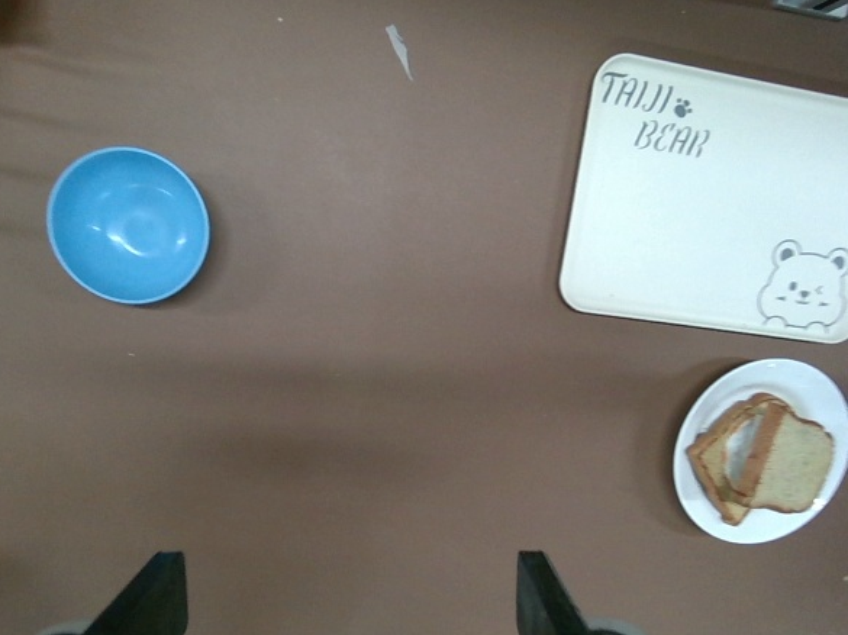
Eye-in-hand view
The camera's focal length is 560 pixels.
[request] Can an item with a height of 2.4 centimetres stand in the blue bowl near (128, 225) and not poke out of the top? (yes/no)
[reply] Yes
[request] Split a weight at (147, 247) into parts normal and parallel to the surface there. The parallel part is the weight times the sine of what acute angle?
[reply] About 2°
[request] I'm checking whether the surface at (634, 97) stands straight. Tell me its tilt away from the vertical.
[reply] About 89°
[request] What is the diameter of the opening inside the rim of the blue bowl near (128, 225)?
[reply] About 12.6 centimetres
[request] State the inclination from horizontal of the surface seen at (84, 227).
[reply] About 40°
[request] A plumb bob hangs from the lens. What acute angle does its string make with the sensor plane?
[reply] About 77°
